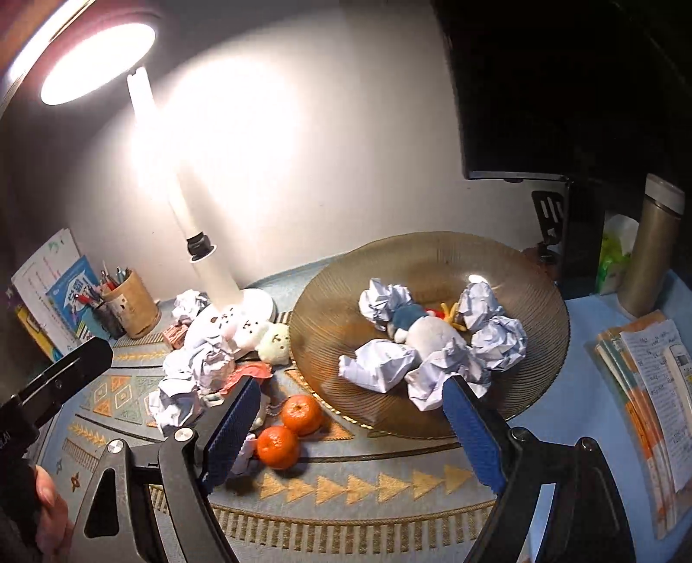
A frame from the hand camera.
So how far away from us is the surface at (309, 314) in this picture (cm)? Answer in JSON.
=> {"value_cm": 28.5}
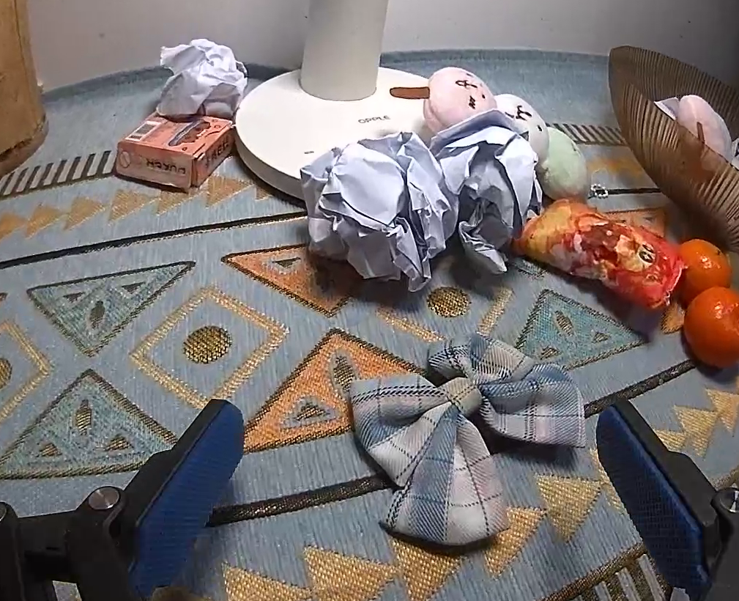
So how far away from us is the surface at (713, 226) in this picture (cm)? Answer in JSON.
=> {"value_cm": 21.5}
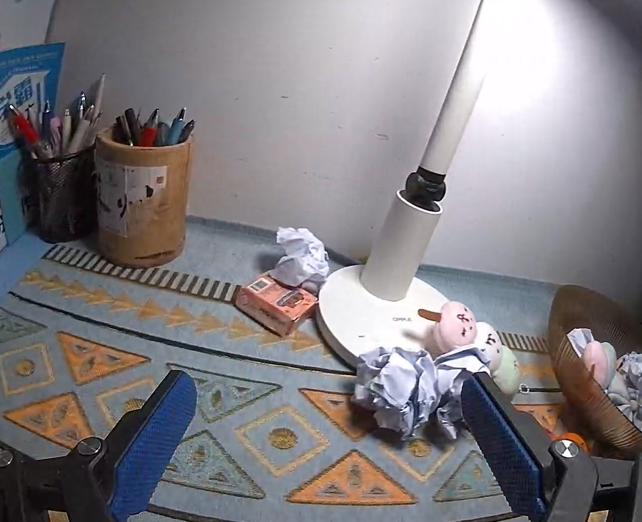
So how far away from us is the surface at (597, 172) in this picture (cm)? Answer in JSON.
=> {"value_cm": 34.1}
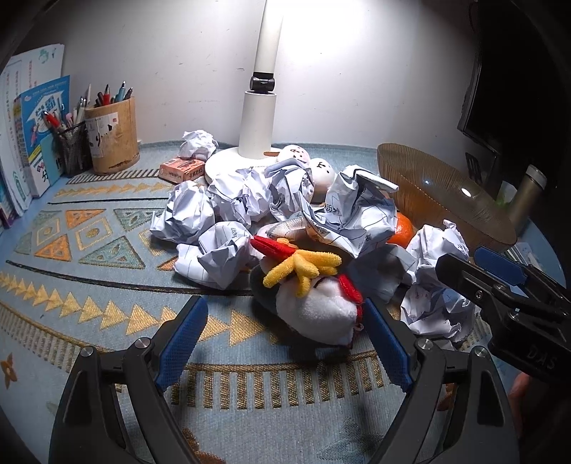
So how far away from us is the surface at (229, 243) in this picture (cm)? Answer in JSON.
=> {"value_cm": 14.4}
